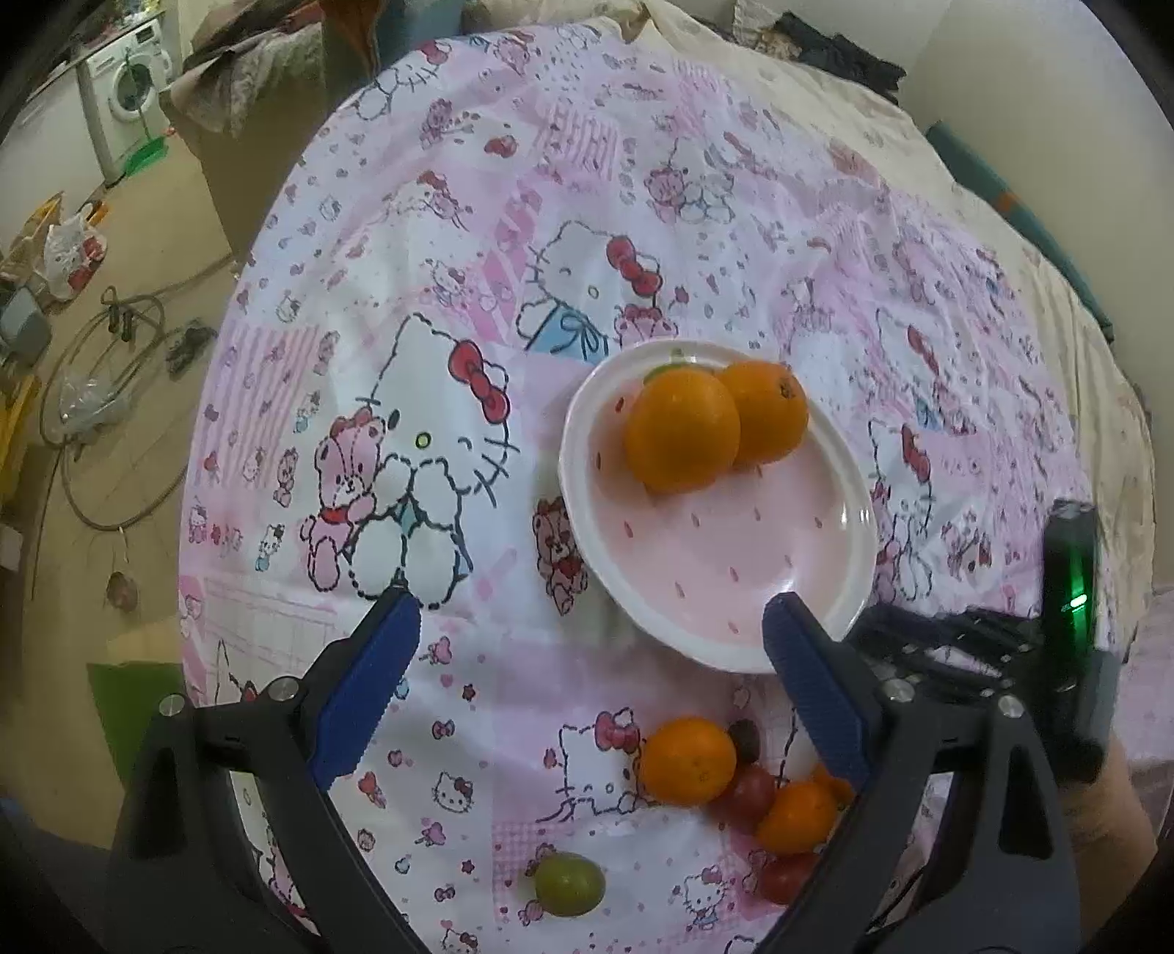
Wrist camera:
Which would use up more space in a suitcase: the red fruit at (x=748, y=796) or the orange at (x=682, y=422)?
The orange.
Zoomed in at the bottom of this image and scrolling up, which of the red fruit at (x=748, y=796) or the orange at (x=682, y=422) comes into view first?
The red fruit.
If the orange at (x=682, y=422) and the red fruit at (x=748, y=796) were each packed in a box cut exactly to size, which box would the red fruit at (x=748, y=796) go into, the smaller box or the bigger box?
The smaller box.
